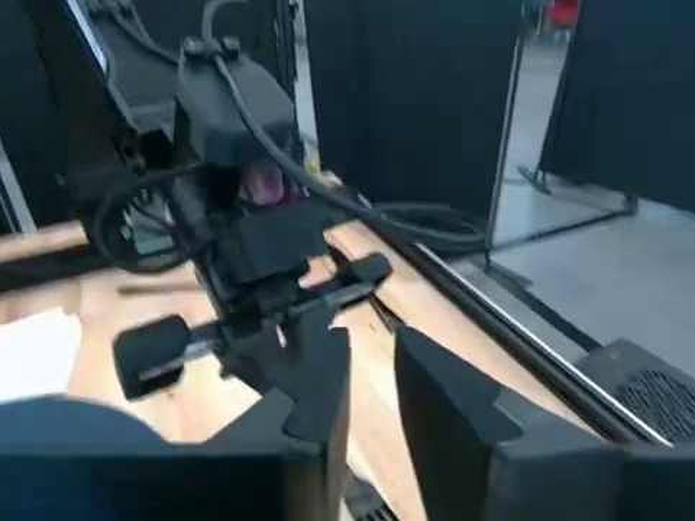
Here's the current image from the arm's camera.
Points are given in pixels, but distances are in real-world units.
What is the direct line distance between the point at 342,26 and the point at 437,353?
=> About 1.55 meters
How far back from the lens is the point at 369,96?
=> About 1.58 meters
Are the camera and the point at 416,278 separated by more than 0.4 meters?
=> Yes
